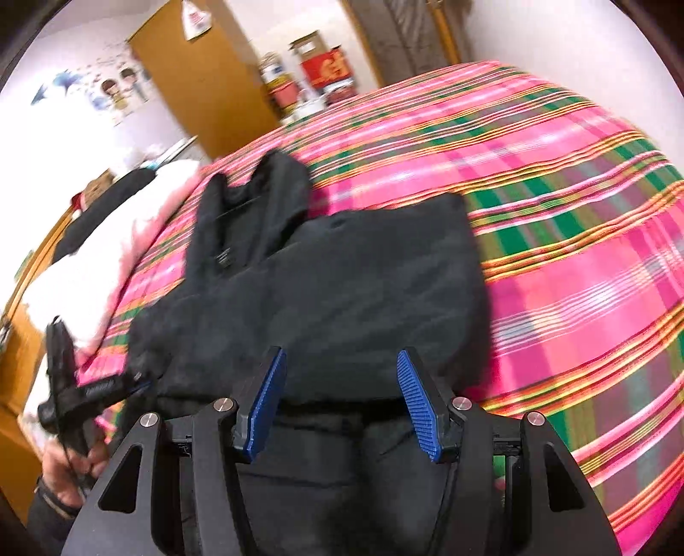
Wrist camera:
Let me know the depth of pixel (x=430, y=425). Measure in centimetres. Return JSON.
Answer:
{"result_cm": 7.1}
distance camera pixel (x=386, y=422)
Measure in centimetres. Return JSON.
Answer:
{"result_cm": 15.8}
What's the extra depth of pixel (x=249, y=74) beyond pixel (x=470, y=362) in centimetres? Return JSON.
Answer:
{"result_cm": 136.6}
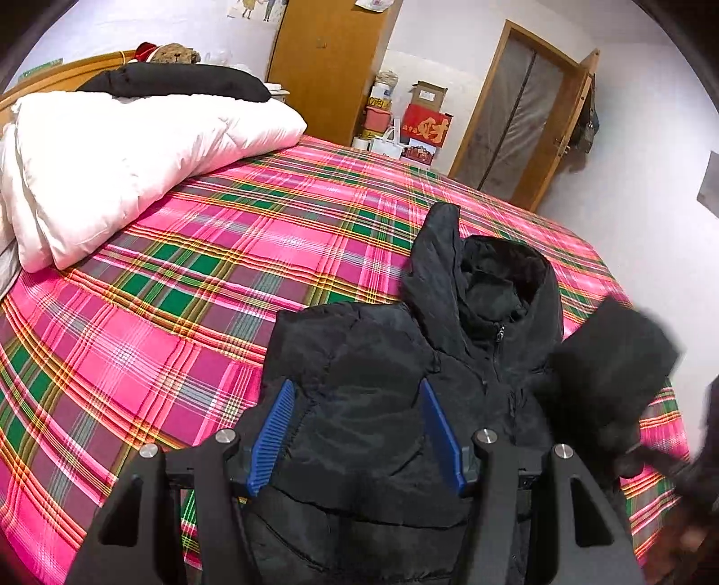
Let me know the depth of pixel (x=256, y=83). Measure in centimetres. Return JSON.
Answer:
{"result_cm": 57.4}
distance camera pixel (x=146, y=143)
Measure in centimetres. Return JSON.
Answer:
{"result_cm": 32.1}
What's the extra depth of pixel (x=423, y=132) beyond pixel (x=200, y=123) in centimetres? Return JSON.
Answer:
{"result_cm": 159.4}
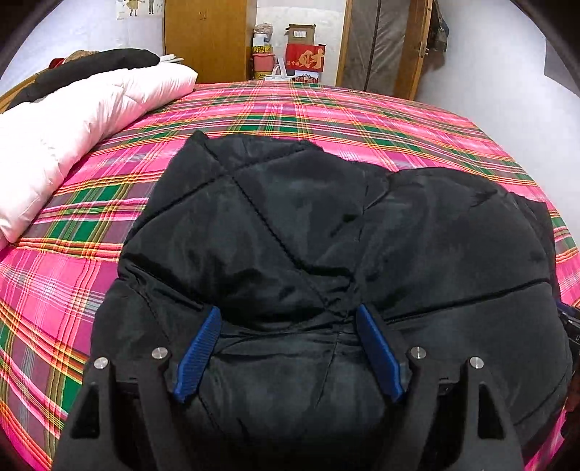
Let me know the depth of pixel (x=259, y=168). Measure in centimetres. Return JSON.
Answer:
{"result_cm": 12.0}
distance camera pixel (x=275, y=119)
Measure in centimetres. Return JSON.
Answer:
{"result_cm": 42.6}
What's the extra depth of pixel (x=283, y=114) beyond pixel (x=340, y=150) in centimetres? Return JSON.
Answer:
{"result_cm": 12.6}
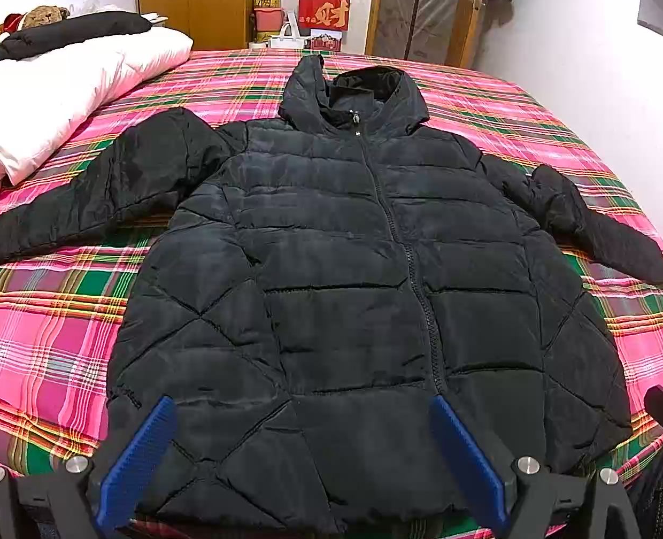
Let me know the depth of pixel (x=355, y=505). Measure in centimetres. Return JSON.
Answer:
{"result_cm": 16.5}
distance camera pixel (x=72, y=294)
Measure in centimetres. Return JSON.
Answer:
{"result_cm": 26.4}
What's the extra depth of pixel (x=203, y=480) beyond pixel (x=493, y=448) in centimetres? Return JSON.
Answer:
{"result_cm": 7.5}
